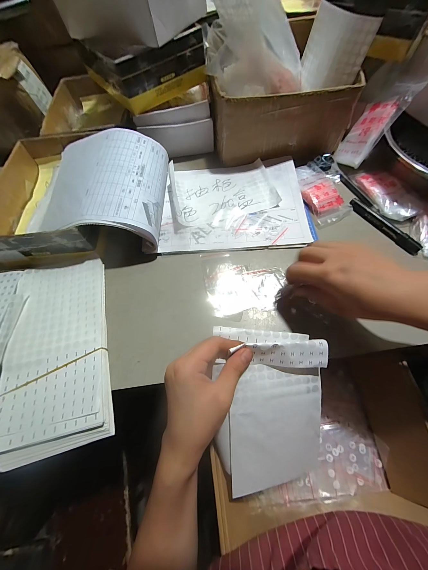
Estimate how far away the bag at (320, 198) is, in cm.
39.7
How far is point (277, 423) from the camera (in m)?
0.262
